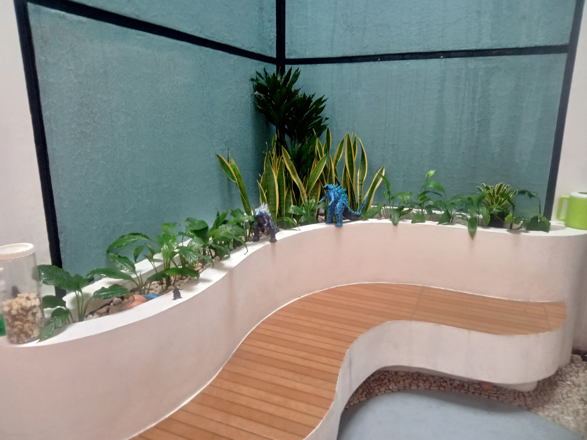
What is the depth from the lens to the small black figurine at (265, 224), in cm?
233.0
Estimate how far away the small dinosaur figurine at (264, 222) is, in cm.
233.0
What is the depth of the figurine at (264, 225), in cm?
233.0
